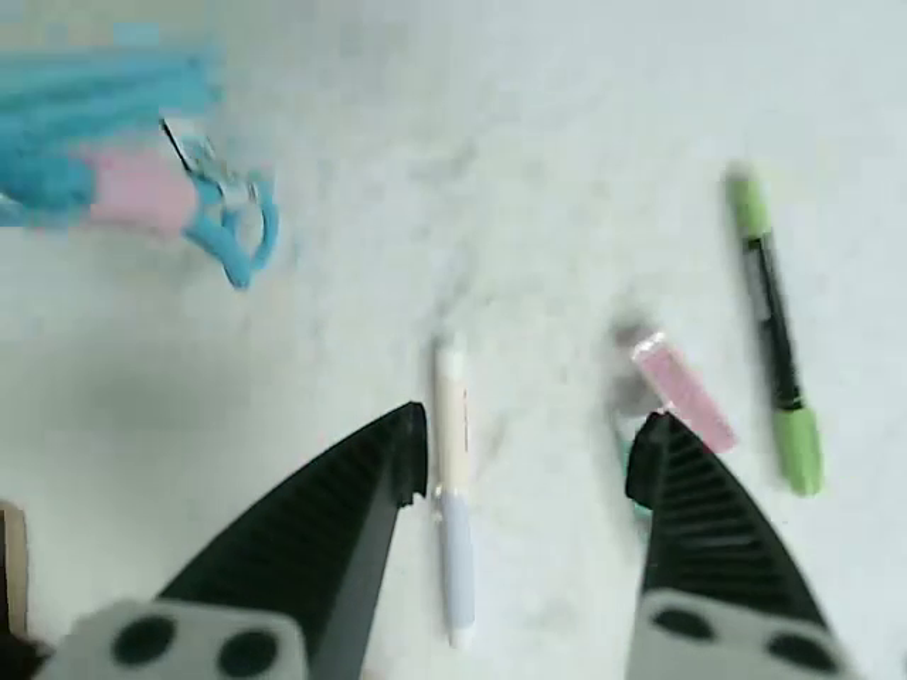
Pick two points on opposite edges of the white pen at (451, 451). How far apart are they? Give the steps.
Physical size ≈ 13.2 cm
Edge pixels: (447, 339), (458, 643)
Size in pixels = √((458 − 447)² + (643 − 339)²) = 304 px
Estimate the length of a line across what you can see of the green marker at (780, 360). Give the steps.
Physical size ≈ 14.1 cm
Edge pixels: (743, 169), (807, 495)
Size in pixels = √((807 − 743)² + (495 − 169)²) = 332 px
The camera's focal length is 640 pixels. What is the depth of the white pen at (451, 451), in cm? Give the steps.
Distance from the camera = focal length × physical size ÷ size in pixels = 640 × 13.2 ÷ 304 = 27.8 cm
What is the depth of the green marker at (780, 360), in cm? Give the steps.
Distance from the camera = focal length × physical size ÷ size in pixels = 640 × 14.1 ÷ 332 = 27.2 cm
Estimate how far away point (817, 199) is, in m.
0.269
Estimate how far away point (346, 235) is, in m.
0.259
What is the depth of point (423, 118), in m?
0.257
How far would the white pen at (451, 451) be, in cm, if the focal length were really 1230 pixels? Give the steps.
Distance from the camera = focal length × physical size ÷ size in pixels = 1230 × 13.2 ÷ 304 = 53.4 cm
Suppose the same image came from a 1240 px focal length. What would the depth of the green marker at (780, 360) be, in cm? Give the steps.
Distance from the camera = focal length × physical size ÷ size in pixels = 1240 × 14.1 ÷ 332 = 52.7 cm
